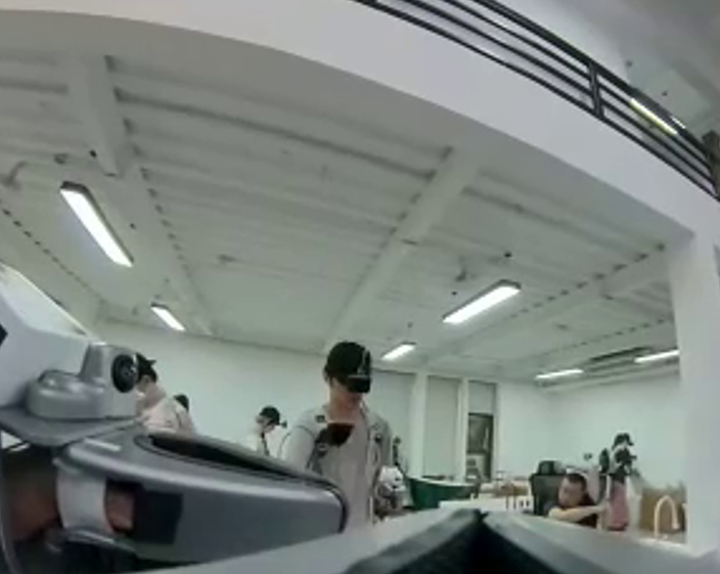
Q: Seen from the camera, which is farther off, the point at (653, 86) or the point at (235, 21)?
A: The point at (653, 86)
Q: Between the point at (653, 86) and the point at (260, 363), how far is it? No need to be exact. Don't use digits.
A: Twenty-three feet
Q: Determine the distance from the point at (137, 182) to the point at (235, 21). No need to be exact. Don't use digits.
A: Five feet
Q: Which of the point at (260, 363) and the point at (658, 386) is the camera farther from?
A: The point at (260, 363)
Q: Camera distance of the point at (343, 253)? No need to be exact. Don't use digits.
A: Eleven feet
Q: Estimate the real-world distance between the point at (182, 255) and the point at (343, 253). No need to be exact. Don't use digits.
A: Five feet
